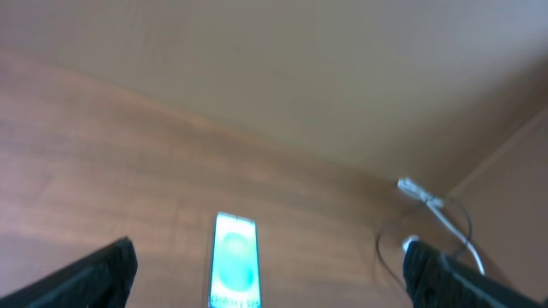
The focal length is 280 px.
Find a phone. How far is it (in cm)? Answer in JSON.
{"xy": [235, 279], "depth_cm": 36.3}
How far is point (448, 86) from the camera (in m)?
0.74
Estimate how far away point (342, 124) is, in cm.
75.3
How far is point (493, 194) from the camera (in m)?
0.88
